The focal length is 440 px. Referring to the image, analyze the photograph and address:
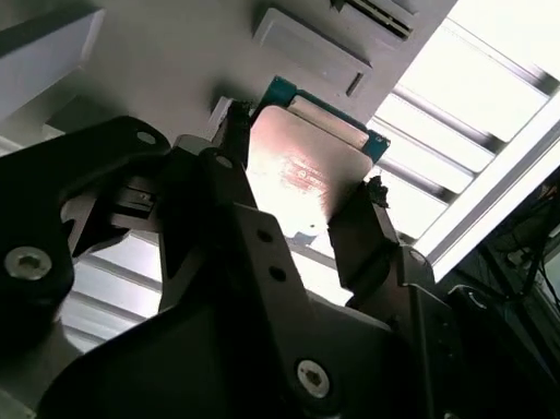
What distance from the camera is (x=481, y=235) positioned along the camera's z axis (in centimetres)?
28.3

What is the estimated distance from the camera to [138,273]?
30.4cm

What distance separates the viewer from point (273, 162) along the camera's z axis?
0.143 meters

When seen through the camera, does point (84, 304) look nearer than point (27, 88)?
No

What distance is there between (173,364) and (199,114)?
183mm

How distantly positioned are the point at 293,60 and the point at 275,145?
0.086 m

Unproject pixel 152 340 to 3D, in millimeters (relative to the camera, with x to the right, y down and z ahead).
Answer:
(-19, 20, 65)

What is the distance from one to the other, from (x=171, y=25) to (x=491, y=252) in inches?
46.50

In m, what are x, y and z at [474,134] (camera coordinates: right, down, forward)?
(0.109, -0.042, 0.245)

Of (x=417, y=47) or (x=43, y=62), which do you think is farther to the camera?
(x=417, y=47)

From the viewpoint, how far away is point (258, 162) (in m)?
0.142

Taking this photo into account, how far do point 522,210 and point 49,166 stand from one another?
4.353 feet

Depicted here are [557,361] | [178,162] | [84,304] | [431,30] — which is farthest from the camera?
[557,361]

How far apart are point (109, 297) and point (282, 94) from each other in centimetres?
24.3

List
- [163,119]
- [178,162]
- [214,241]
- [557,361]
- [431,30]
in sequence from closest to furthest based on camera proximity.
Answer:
1. [214,241]
2. [178,162]
3. [431,30]
4. [163,119]
5. [557,361]

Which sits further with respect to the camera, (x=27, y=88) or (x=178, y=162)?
(x=27, y=88)

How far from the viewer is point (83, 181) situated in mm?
84

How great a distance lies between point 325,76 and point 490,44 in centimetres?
8.6

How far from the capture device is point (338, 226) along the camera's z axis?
15.3 cm

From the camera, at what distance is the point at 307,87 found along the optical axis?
0.219 meters

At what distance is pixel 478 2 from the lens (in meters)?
0.204

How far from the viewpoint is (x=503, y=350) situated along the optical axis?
0.096 m

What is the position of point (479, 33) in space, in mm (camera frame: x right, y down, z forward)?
(98, -87, 212)
